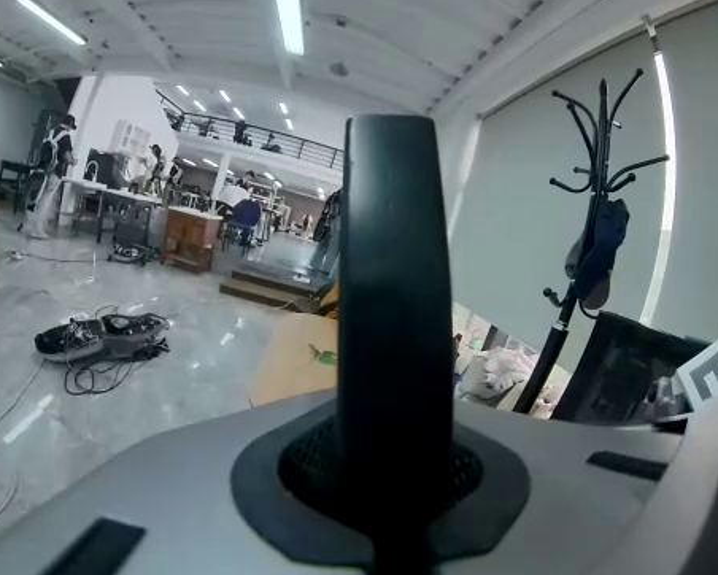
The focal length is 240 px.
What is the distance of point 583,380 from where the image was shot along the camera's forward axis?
350 millimetres

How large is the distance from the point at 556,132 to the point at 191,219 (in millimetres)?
3703

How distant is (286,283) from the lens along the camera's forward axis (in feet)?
9.857

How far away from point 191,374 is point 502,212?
7.770ft

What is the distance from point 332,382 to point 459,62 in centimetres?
281.4

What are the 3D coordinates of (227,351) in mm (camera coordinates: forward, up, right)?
(1645, -482, -958)

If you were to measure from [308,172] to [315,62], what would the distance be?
251.6cm

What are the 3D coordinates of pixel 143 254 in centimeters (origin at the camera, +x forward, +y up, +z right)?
(256.6, 37.1, -282.9)

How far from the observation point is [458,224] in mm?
2116

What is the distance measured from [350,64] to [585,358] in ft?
10.583

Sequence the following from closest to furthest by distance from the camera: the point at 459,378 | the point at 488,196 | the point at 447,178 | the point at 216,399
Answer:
the point at 216,399, the point at 459,378, the point at 488,196, the point at 447,178

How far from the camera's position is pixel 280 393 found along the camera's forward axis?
0.822 m

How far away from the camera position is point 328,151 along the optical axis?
15.351 ft

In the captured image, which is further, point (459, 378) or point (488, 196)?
point (488, 196)

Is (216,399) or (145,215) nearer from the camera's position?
(216,399)

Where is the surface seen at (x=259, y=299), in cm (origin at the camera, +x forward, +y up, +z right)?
(267.6, -14.6, -113.8)

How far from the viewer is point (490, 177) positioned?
1.748 m

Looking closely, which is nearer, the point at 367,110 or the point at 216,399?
the point at 216,399

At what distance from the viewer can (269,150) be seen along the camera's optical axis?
172.30 inches

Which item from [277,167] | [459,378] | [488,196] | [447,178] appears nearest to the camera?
[459,378]

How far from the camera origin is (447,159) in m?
2.131

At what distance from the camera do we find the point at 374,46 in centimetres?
172.2

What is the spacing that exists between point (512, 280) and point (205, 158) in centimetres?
608.2
